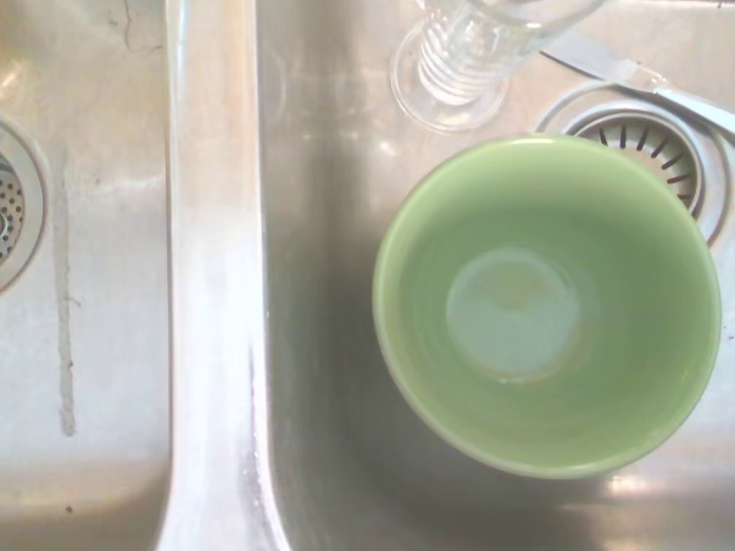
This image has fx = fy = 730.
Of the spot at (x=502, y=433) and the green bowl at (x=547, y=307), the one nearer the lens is the spot at (x=502, y=433).
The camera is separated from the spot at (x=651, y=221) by 0.341 m.
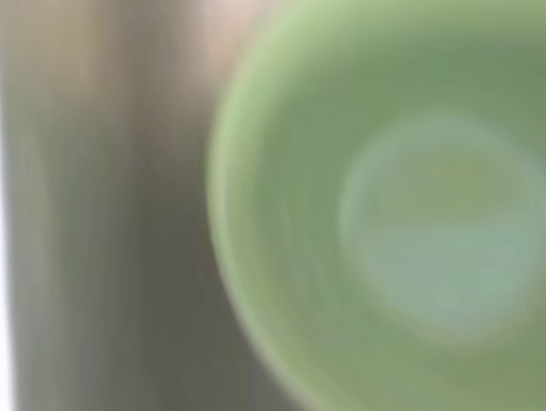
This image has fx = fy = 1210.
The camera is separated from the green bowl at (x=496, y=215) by 0.397 m.
